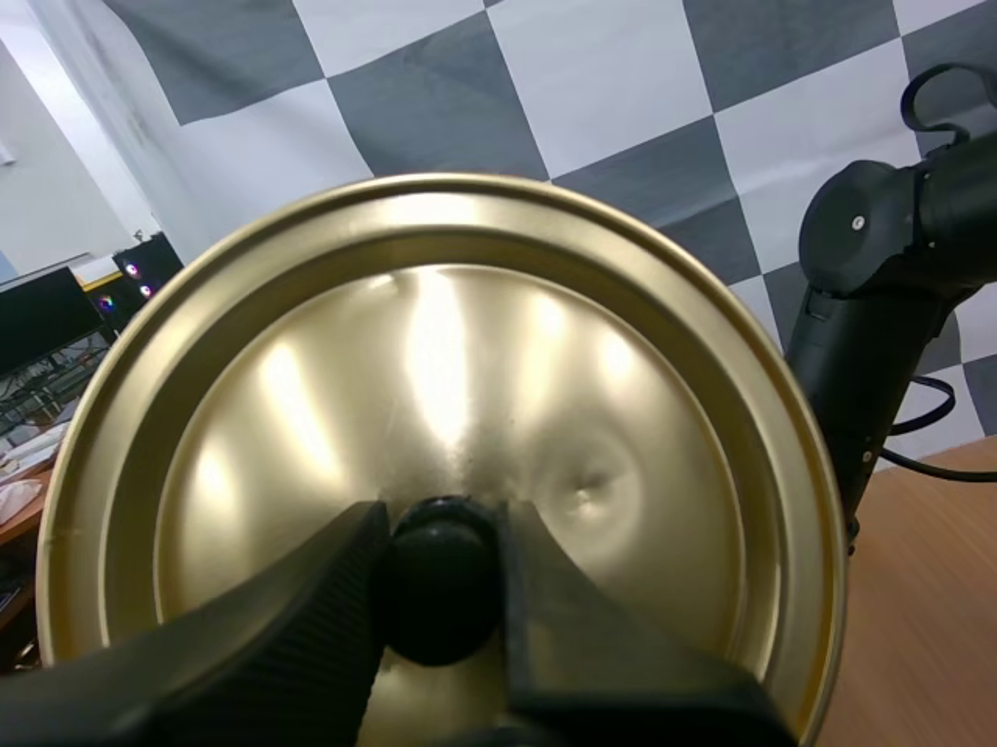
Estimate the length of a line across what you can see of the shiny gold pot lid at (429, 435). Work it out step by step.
Real size ≈ 17.5 cm
Endpoints: (85, 400), (830, 477)
Size in the image = √((830 - 85)² + (477 - 400)²) = 749 px
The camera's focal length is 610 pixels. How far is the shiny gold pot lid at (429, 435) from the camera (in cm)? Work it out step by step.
Depth = focal length · real size / size in the image = 610 · 17.5 / 749 = 14.3 cm
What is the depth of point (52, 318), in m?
3.415
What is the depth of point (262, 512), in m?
0.144
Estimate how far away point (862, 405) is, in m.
0.280
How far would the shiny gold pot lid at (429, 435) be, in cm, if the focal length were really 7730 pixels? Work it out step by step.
Depth = focal length · real size / size in the image = 7730 · 17.5 / 749 = 180.6 cm
